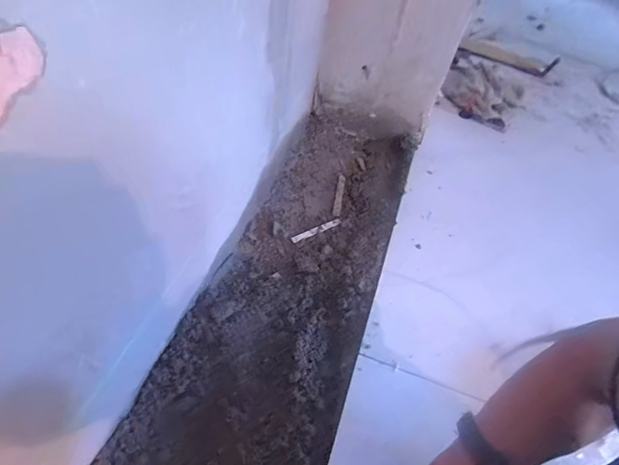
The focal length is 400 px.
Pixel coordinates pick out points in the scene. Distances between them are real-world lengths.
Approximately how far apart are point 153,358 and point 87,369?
0.164 metres

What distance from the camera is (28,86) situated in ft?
0.842

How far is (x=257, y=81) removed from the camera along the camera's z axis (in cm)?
61.3

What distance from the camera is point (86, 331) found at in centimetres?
40.9

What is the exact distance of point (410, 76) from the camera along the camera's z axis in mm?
885

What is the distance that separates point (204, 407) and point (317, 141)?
665mm

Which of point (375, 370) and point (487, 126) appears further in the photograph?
point (487, 126)

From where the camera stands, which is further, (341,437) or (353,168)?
(353,168)

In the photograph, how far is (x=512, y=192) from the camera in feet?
4.082

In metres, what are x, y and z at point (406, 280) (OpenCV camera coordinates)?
(0.181, 0.088, 0.748)

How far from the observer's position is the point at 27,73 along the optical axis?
25.2cm

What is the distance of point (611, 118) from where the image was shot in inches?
43.81

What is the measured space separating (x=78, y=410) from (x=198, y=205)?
0.926 feet

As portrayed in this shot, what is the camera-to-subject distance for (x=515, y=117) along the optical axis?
101.9 cm

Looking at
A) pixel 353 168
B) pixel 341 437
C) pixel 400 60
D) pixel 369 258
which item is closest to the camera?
pixel 341 437

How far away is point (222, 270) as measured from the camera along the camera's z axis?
2.508 feet

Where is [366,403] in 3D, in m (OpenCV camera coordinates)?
(0.087, 0.261, 0.618)

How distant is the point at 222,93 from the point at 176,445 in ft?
1.619

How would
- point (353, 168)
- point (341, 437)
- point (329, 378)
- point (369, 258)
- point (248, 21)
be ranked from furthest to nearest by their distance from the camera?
point (353, 168) > point (369, 258) > point (329, 378) > point (341, 437) > point (248, 21)

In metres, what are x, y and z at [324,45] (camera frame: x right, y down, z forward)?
(0.034, -0.422, 0.907)

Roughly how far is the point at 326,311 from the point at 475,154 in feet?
2.324

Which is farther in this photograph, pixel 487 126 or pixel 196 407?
pixel 487 126

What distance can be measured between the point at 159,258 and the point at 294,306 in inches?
11.71
